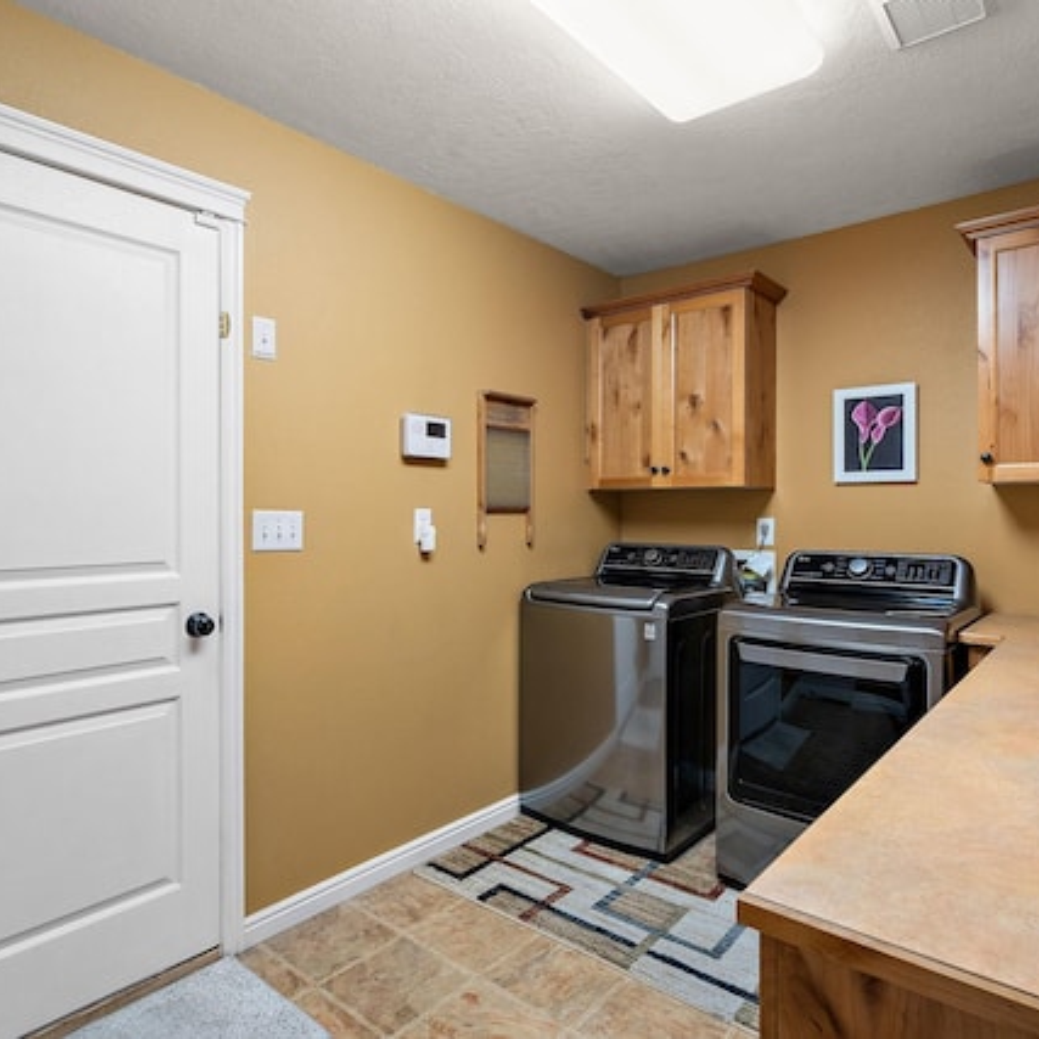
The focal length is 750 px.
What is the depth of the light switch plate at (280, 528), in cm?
222.3
